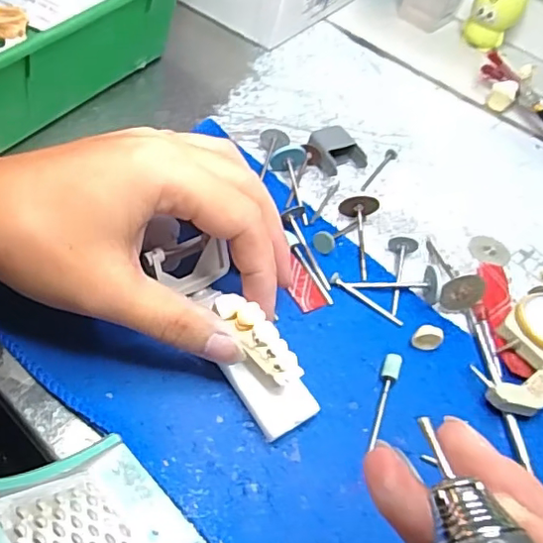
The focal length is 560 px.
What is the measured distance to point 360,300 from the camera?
0.965 feet

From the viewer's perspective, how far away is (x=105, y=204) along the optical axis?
7.87 inches

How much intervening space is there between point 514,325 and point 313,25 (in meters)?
0.28

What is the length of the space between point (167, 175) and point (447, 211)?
0.658 ft

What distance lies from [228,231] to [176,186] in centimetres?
2.8

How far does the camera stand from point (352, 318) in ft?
0.94

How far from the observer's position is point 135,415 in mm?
229

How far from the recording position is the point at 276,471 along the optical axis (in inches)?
9.15

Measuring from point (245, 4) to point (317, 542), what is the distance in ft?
1.15

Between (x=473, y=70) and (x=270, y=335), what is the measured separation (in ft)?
1.04

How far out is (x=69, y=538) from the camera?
16.5cm

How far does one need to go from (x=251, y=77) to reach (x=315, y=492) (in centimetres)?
27.7

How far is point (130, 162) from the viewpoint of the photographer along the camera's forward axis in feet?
0.67

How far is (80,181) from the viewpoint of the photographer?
0.654 ft

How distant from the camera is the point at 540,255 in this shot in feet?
1.14

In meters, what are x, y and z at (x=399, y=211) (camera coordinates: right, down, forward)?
(0.065, -0.032, 0.345)

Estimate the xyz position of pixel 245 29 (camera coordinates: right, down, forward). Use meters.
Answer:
(-0.027, -0.175, 0.421)

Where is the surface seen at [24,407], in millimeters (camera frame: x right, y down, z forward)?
(-108, 59, 219)
